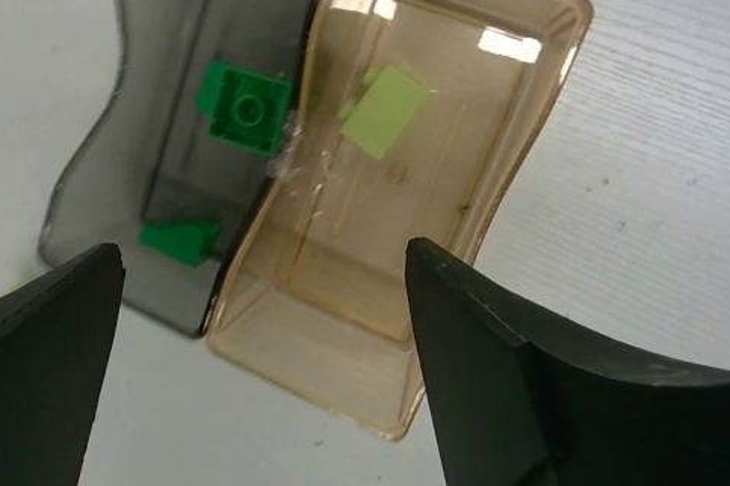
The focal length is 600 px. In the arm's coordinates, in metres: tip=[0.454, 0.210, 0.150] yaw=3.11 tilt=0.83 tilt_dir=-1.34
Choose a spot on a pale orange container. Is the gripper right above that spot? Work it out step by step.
Pale orange container: pixel (313, 311)
Where the gripper would land: (348, 196)
Error right in the picture ≈ -0.016 m
Error up in the picture ≈ -0.054 m
Picture right, in the arm's axes = (cos(yaw), sin(yaw)) = (cos(3.11), sin(3.11)) = (-1.000, 0.032)
Picture up, in the arm's axes = (-sin(yaw), cos(yaw)) = (-0.032, -1.000)
Move = error right × picture right + error up × picture up = -0.016 × (-1.000, 0.032) + (-0.054) × (-0.032, -1.000) = (0.018, 0.053) m
Goal = tip + move = (0.454, 0.210) + (0.018, 0.053) = (0.472, 0.263) m
Distance to move = √(0.018² + 0.053²) = 0.056 m
Lined up (within 0.02 m)? 0.056 ≥ 0.02, so no
